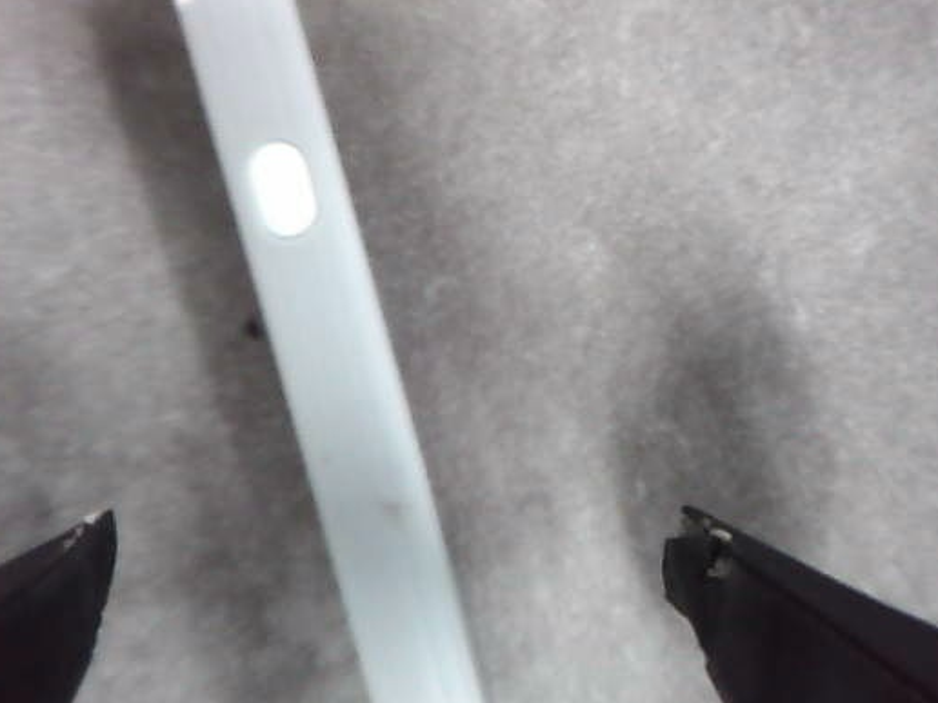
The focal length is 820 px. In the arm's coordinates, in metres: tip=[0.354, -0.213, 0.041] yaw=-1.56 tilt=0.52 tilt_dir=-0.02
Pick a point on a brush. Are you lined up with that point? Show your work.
Brush: pixel (328, 391)
Where the gripper would land: (400, 558)
Offset right in the picture ~ -0.013 m
Offset up in the picture ~ 0.030 m
Picture right, in the arm's axes = (cos(yaw), sin(yaw)) = (cos(-1.56), sin(-1.56)) = (0.011, -1.000)
Picture up, in the arm's axes = (-sin(yaw), cos(yaw)) = (1.000, 0.011)
Move = offset right * picture right + offset up * picture up = -0.013 * (0.011, -1.000) + 0.030 * (1.000, 0.011) = (0.030, 0.013) m
Target = tip + move = (0.354, -0.213) + (0.030, 0.013) = (0.384, -0.200) m
Distance to move = sqrt(0.030**2 + 0.013**2) = 0.033 m
Lined up (within 0.02 m)? 0.033 >= 0.02, so no
